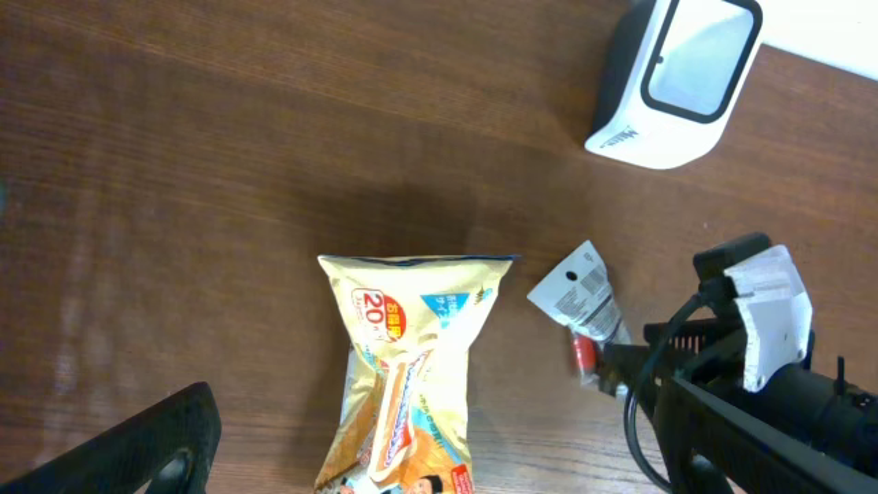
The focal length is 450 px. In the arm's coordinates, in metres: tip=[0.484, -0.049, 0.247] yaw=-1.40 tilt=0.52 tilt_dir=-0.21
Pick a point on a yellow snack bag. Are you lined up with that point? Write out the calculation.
Yellow snack bag: pixel (416, 301)
Going straight down, the gripper lands at: (376, 309)
Error right in the image ≈ 0.025 m
Error up in the image ≈ 0.005 m
Image right, in the arm's axes = (cos(yaw), sin(yaw)) = (cos(-1.40), sin(-1.40)) = (0.170, -0.985)
Image up, in the arm's axes = (-sin(yaw), cos(yaw)) = (0.985, 0.170)
Move = error right · image right + error up · image up = 0.025 · (0.170, -0.985) + 0.005 · (0.985, 0.170) = (0.009, -0.024) m
Goal = tip + move = (0.484, -0.049) + (0.009, -0.024) = (0.493, -0.073) m
Distance to move = √(0.009² + (-0.024)²) = 0.026 m
Lined up (within 0.02 m)? 0.026 ≥ 0.02, so no
